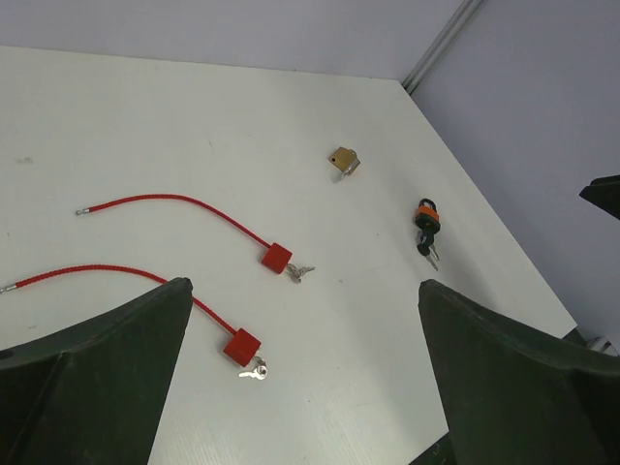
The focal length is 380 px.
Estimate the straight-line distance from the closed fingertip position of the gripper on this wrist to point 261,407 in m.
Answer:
0.308

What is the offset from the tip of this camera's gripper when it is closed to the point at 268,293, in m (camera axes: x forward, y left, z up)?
(0.333, 0.051, -0.052)

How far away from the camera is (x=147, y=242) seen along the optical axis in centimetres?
44.8

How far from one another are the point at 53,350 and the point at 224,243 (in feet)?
1.375

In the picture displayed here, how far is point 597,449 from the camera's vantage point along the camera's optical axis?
2.39 inches

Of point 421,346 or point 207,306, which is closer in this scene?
point 207,306

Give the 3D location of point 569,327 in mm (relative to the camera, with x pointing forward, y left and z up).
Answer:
(722, -499, -175)

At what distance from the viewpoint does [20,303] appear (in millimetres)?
360

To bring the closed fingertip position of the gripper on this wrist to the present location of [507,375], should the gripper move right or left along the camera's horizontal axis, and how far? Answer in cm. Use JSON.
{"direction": "right", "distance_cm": 4.7}

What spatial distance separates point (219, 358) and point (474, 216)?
603 mm

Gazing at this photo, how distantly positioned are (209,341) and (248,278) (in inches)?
3.75

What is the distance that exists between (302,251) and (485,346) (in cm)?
45.3

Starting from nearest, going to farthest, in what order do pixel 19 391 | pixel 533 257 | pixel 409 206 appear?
pixel 19 391 < pixel 409 206 < pixel 533 257

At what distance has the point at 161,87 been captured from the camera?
594 mm

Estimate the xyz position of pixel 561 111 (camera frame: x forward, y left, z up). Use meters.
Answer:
(0.746, -0.501, 0.252)

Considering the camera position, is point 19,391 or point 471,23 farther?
point 471,23

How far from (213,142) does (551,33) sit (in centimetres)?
69.0

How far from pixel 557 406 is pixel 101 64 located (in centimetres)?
68.4

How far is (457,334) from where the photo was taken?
0.110 meters

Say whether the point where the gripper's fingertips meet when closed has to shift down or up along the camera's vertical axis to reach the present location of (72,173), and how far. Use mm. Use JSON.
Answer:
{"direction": "up", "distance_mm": 96}

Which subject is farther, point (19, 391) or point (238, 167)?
point (238, 167)

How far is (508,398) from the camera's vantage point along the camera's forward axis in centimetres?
8.2

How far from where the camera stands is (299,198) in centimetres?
59.5

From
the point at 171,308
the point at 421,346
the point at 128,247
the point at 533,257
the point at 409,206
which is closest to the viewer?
the point at 171,308

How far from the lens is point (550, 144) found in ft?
2.533

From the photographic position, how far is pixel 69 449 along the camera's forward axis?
75 mm

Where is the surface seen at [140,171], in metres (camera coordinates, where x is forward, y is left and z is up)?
(0.496, 0.226, 0.087)
